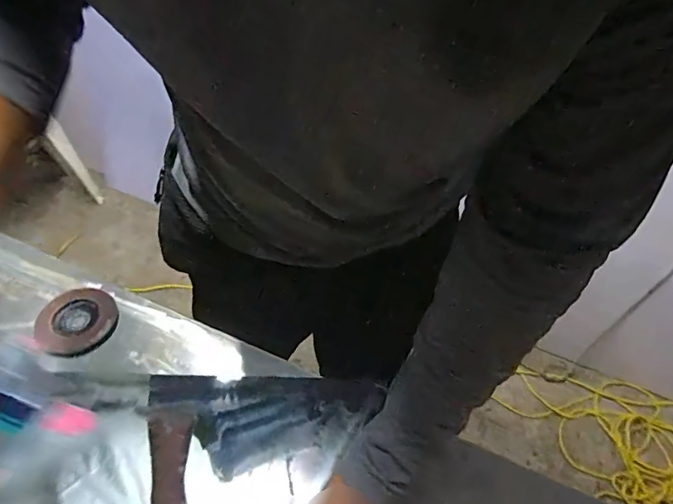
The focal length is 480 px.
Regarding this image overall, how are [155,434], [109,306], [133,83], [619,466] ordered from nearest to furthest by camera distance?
[155,434] < [109,306] < [619,466] < [133,83]

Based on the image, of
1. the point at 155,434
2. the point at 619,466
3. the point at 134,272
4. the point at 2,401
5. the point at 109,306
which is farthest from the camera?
the point at 134,272

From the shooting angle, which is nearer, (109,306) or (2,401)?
(2,401)

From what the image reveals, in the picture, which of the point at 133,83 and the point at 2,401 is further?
the point at 133,83

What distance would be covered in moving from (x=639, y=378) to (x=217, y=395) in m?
1.364

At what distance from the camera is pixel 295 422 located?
480mm

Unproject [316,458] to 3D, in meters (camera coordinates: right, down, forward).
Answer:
(-0.019, 0.198, 0.461)

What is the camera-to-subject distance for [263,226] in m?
0.452

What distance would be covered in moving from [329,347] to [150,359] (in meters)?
0.237

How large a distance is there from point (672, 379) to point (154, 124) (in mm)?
1715

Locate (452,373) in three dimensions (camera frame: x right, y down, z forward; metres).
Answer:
(0.098, 0.102, 0.404)

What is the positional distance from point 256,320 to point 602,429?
116.8cm

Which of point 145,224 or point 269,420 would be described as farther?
point 145,224

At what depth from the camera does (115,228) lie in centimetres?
174.7

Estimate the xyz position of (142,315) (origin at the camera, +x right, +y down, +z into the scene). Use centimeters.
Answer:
(-25.6, 8.4, 63.5)

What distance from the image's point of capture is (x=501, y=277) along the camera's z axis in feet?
1.235

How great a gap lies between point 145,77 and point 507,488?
4.842ft

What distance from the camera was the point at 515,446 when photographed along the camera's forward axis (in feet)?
4.431

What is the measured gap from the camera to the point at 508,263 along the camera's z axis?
37.2cm

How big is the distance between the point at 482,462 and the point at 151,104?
1.427 meters

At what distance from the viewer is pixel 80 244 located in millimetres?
1717

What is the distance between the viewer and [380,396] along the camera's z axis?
0.490m

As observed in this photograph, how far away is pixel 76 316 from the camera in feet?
2.028
